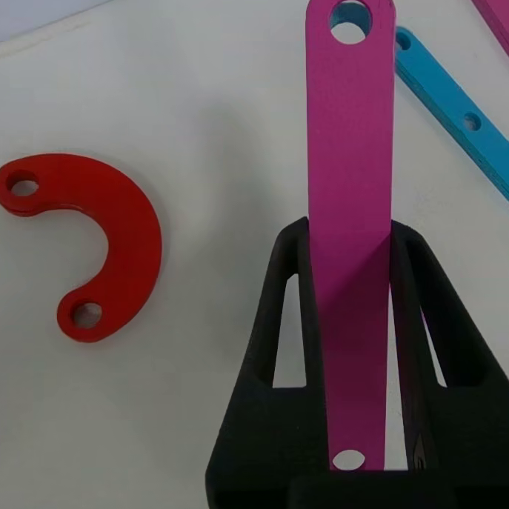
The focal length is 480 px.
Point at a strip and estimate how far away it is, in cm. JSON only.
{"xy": [350, 141], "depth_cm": 10.9}
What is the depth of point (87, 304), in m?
0.164
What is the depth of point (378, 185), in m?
0.112
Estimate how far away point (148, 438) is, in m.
0.158
